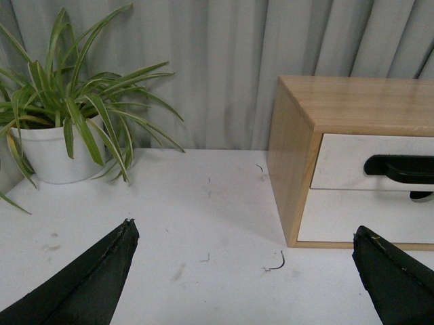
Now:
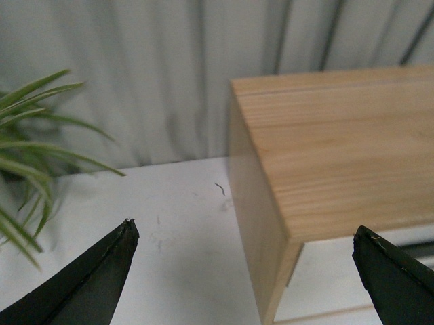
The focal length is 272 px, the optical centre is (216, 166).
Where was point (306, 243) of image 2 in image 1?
[326, 134]
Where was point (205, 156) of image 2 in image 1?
[248, 147]
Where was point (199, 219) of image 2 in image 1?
[242, 183]
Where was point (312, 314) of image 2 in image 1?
[330, 241]
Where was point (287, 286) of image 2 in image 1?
[310, 186]
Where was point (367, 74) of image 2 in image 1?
[383, 82]
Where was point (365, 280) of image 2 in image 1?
on the gripper
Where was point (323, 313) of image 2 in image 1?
[339, 243]
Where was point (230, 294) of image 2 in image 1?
[264, 226]
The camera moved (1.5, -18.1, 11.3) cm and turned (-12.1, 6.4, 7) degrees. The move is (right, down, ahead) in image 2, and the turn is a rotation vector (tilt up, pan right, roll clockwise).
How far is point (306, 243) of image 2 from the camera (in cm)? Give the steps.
Match in image 1: (326, 134)
Lens distortion: small
Corrected for the turn = (326, 134) rotated by (12.1, -6.4, -7) degrees = (289, 64)
Disparity in y = 64 - 243 = -179 px
Pixels from centre = 64 - 166 = -102 px
Depth = (focal length · move down - pixels from centre · move ahead) / disparity = (272 · (-18.1) - (-102) · 11.3) / (-179) = (-4923.2 - (-1152.6)) / (-179) = -3770.6 / (-179) = 21.1 cm
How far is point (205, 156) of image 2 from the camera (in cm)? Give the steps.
Match in image 1: (248, 147)
Lens distortion: small
Corrected for the turn = (248, 147) rotated by (12.1, -6.4, -7) degrees = (212, 86)
Disparity in y = 86 - 156 = -70 px
Pixels from centre = 86 - 166 = -80 px
Depth = (focal length · move down - pixels from centre · move ahead) / disparity = (272 · (-18.1) - (-80) · 11.3) / (-70) = (-4923.2 - (-904)) / (-70) = -4019.2 / (-70) = 57.4 cm
